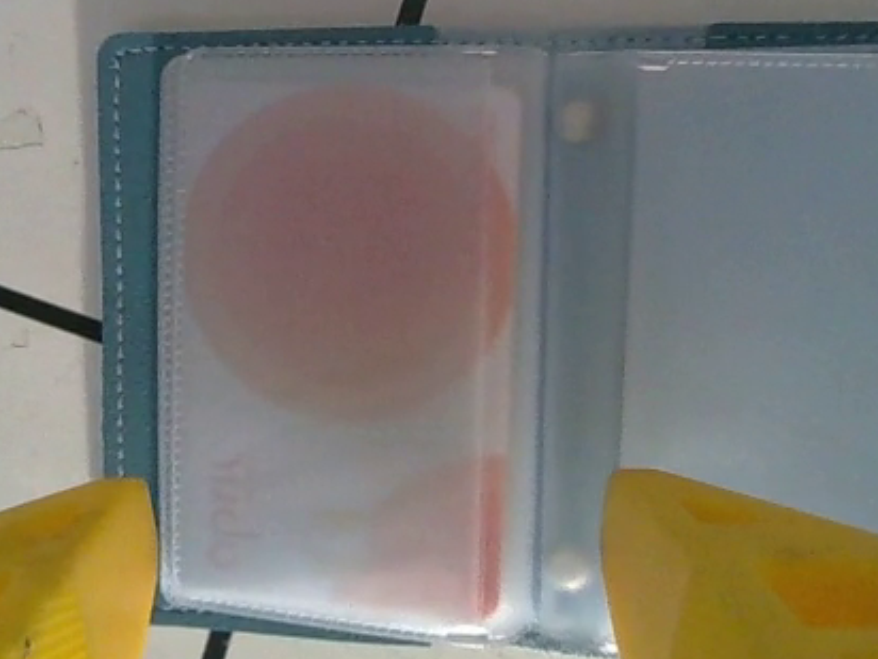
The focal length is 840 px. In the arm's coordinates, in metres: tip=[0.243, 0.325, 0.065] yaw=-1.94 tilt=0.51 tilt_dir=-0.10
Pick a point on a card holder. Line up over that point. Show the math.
Card holder: at (444, 280)
Going straight down, the gripper lands at: (412, 427)
Offset right in the picture ≈ 0.006 m
Offset up in the picture ≈ 0.024 m
Picture right, in the arm's axes = (cos(yaw), sin(yaw)) = (cos(-1.94), sin(-1.94)) = (-0.361, -0.933)
Picture up, in the arm's axes = (-sin(yaw), cos(yaw)) = (0.933, -0.361)
Move = offset right × picture right + offset up × picture up = 0.006 × (-0.361, -0.933) + 0.024 × (0.933, -0.361) = (0.020, -0.014) m
New position = tip + move = (0.243, 0.325) + (0.020, -0.014) = (0.263, 0.311) m
Length of the move = √(0.020² + (-0.014)²) = 0.024 m
Lined up before the move (within 0.02 m)? 0.024 ≥ 0.02, so no
